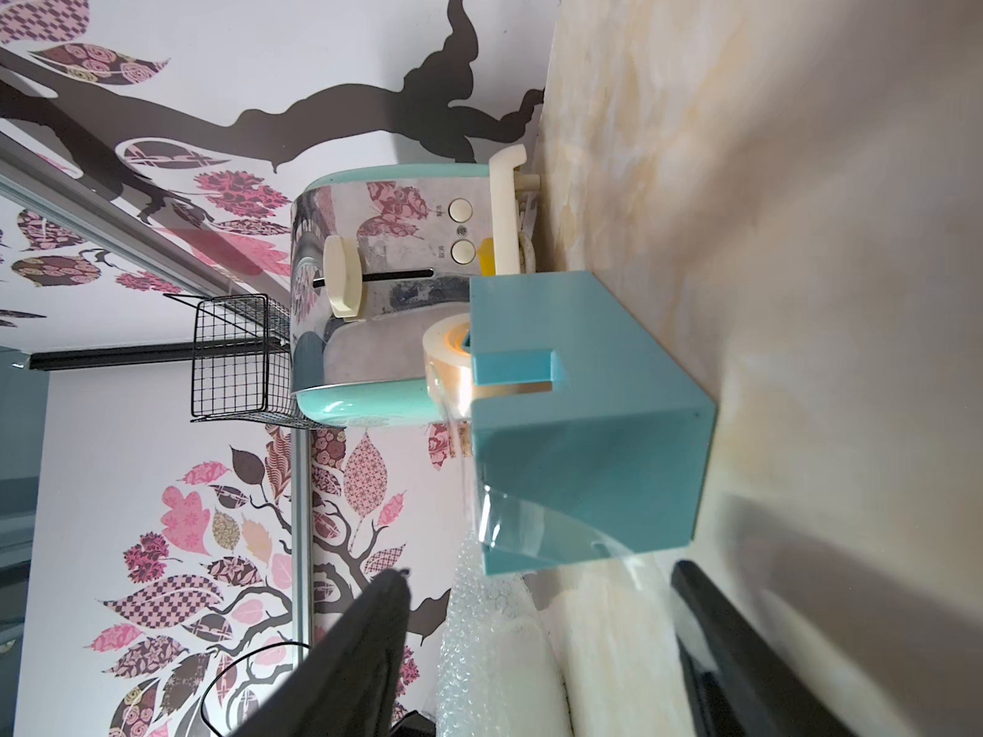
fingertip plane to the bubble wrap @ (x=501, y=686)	125 mm
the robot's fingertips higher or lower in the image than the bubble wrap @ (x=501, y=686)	higher
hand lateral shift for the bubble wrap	32 mm left
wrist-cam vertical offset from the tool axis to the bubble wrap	285 mm down
